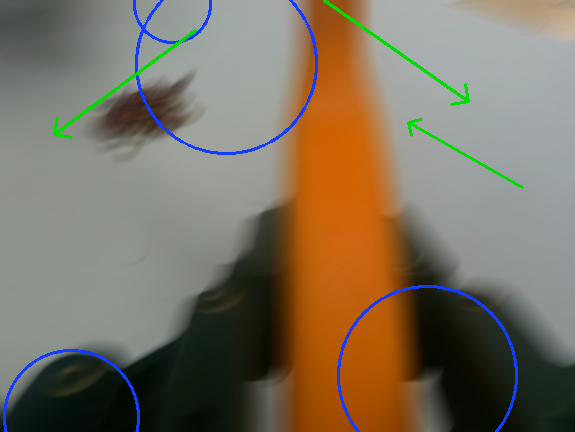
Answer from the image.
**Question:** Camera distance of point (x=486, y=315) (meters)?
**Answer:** 0.067 m

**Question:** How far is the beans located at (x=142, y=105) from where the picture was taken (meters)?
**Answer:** 0.272 m

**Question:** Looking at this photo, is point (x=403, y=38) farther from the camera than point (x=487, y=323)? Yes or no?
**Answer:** Yes

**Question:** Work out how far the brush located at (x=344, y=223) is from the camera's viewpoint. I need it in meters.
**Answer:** 0.082 m

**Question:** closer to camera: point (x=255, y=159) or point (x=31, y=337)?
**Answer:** Point (x=31, y=337)

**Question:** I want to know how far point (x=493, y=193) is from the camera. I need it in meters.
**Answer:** 0.227 m

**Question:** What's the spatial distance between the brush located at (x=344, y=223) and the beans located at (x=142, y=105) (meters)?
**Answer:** 0.235 m

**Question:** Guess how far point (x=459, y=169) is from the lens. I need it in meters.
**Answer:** 0.237 m

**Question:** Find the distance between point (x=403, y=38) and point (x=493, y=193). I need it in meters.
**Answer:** 0.160 m

